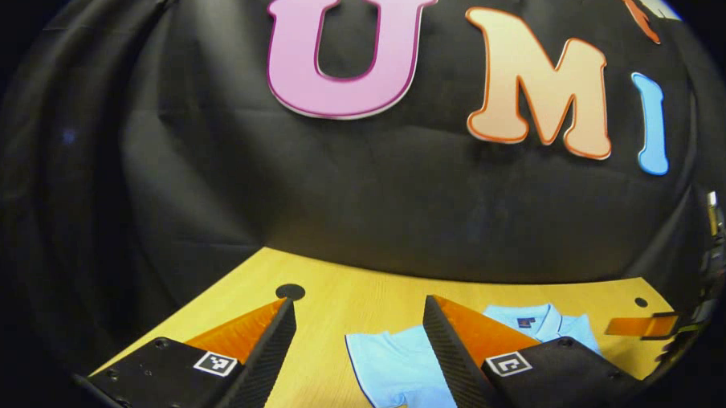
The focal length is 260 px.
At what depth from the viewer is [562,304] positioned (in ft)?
1.180

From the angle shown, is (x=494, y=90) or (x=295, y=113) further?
(x=295, y=113)

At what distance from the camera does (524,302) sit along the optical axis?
0.390m

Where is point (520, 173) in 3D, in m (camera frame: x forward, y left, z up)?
(0.380, -0.270, 0.056)

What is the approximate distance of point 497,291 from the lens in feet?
1.413

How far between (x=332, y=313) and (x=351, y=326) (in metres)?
0.041

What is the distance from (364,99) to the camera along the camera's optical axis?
0.383m

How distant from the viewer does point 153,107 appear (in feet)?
1.371

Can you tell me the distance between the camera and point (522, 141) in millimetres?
360

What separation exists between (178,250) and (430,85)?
0.674m

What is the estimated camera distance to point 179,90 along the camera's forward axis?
0.414m

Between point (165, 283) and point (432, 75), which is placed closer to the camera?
point (432, 75)

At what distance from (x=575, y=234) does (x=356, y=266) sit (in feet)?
1.537

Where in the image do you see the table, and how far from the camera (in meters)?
(331, 277), 0.460 meters

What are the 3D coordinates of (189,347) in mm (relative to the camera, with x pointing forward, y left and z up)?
(69, 69, -66)

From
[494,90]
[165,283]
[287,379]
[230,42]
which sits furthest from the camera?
[165,283]

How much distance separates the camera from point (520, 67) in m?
0.318

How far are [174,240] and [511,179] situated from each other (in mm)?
735
